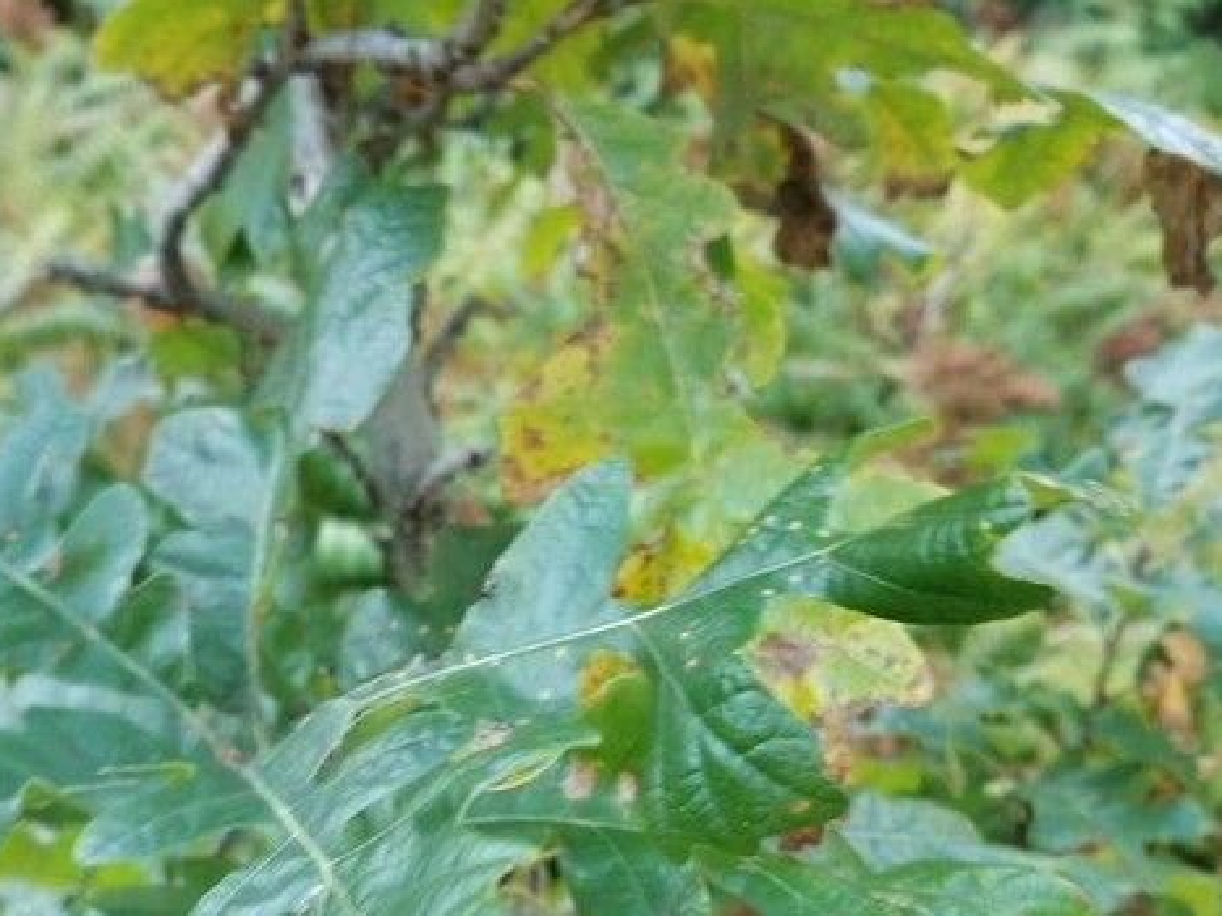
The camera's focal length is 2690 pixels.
nearer item, the spot at pixel (320, 475) vs the spot at pixel (587, 577) = the spot at pixel (587, 577)
the leaf with yellow blotch located at (645, 315) camera depth = 68.3 centimeters
point-to-point distance the leaf with yellow blotch located at (645, 315)–the spot at pixel (320, 475) = 12.8 centimeters
Euclidean the spot at pixel (621, 221)–the spot at pixel (587, 577) = 14.7 centimeters
the spot at pixel (699, 310) observed depth = 68.2 centimeters
distance camera to the spot at pixel (621, 221) = 68.9 centimeters
